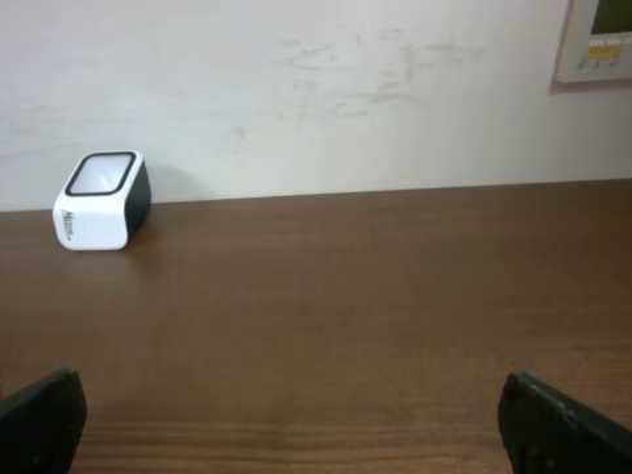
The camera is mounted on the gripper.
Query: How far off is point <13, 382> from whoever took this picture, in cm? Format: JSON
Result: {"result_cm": 32.3}
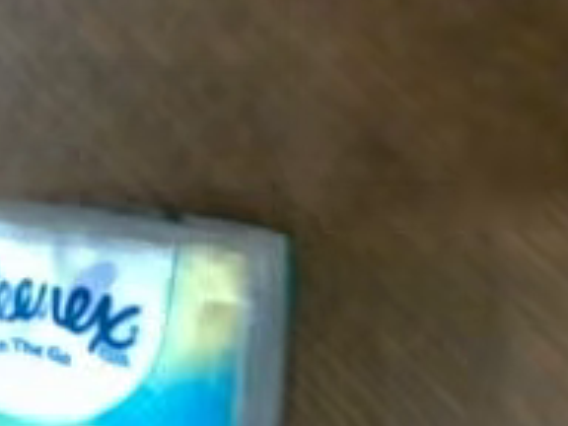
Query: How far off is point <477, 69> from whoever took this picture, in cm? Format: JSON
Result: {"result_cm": 13.1}
